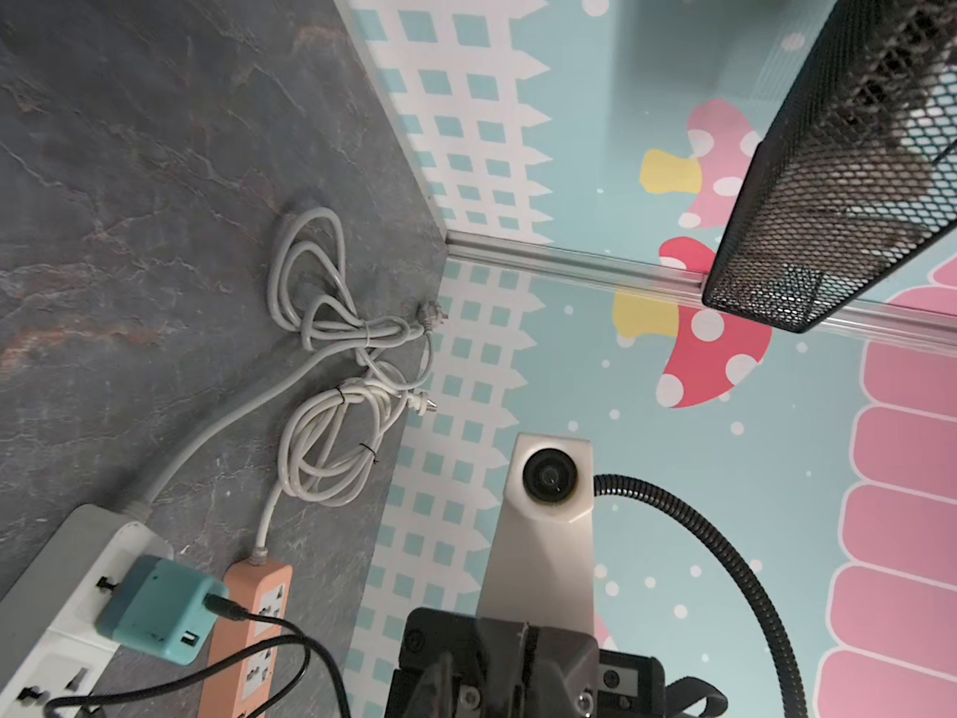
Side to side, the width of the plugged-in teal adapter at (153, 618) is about 5.2 centimeters.
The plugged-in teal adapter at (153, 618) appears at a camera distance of 24.4 centimeters.
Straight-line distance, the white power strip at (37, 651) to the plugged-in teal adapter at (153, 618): 4.4 centimeters.
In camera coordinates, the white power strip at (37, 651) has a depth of 22.0 centimeters.
